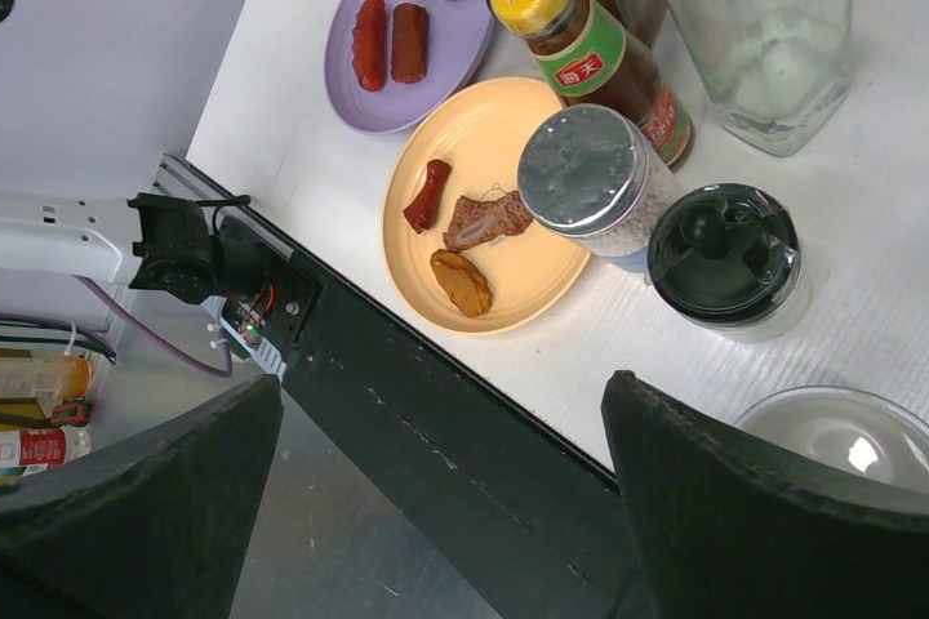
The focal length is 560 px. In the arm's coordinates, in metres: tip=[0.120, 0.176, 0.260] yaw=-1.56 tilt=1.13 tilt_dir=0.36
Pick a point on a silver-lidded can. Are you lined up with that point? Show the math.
Silver-lidded can: pixel (600, 187)
Going straight down, the gripper lands at: (683, 386)
Gap right in the image ≈ 0.007 m (as if seen from straight overhead; perspective puts the point's pixel left of the landing spot)
Gap up in the image ≈ 0.084 m
Image right, in the arm's axes = (cos(yaw), sin(yaw)) = (cos(-1.56), sin(-1.56)) = (0.011, -1.000)
Image up, in the arm's axes = (-sin(yaw), cos(yaw)) = (1.000, 0.011)
Move = gap right × image right + gap up × image up = 0.007 × (0.011, -1.000) + 0.084 × (1.000, 0.011) = (0.084, -0.006) m
Goal = tip + move = (0.120, 0.176) + (0.084, -0.006) = (0.204, 0.170) m
Length of the move = √(0.084² + (-0.006)²) = 0.084 m
Lined up (within 0.02 m)? 0.084 ≥ 0.02, so no
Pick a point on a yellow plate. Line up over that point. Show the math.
Yellow plate: pixel (475, 132)
Going straight down, the gripper lands at: (683, 386)
Gap right in the image ≈ -0.149 m
Gap up in the image ≈ 0.209 m
Image right, in the arm's axes = (cos(yaw), sin(yaw)) = (cos(-1.56), sin(-1.56)) = (0.011, -1.000)
Image up, in the arm's axes = (-sin(yaw), cos(yaw)) = (1.000, 0.011)
Move = gap right × image right + gap up × image up = -0.149 × (0.011, -1.000) + 0.209 × (1.000, 0.011) = (0.207, 0.151) m
Goal = tip + move = (0.120, 0.176) + (0.207, 0.151) = (0.327, 0.327) m
Length of the move = √(0.207² + 0.151²) = 0.256 m
Lined up before moving (within 0.02 m)? 0.256 ≥ 0.02, so no
